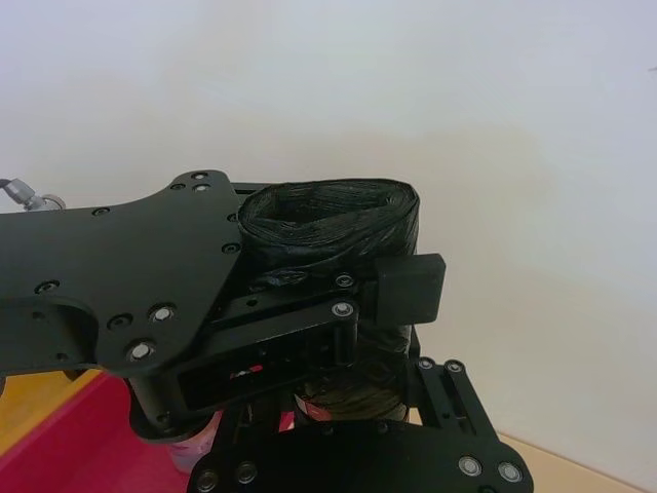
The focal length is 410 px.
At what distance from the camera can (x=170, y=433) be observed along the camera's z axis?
89 millimetres

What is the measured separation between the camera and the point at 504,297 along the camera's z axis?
0.26m

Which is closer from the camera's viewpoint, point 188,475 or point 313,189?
point 313,189

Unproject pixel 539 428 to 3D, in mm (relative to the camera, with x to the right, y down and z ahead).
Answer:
(162, 138, 303)

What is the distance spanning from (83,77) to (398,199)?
12.52 inches

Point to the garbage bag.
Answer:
[329,220]

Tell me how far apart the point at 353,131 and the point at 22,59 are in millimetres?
305

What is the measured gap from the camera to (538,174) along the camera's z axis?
0.22 meters

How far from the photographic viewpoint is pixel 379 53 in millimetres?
221

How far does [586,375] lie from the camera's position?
0.871 feet

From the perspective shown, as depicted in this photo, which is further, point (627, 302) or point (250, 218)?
point (627, 302)

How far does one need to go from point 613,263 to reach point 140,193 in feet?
1.18

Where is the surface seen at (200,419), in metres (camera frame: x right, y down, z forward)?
(-0.030, 0.041, 0.096)

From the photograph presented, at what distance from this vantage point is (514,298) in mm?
260

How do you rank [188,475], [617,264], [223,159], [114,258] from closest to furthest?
[114,258] < [617,264] < [223,159] < [188,475]

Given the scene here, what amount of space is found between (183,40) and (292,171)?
11.2cm

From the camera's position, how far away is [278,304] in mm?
103

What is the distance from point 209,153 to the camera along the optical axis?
30.6cm
